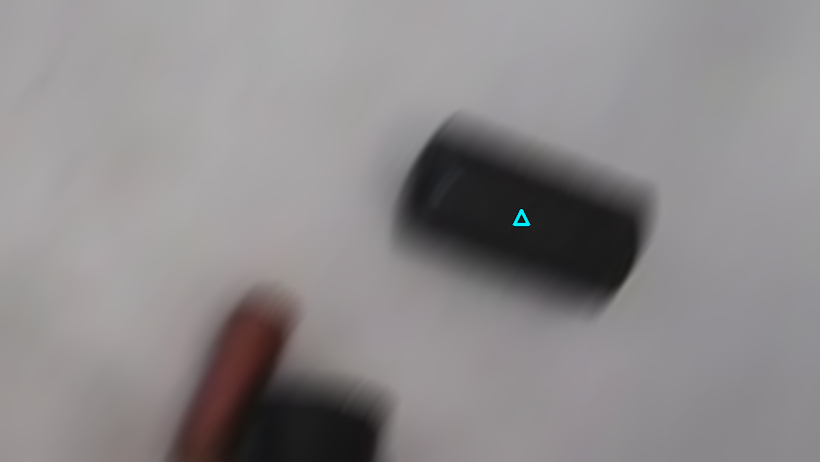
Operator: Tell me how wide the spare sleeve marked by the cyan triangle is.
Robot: approx. 1.5 cm
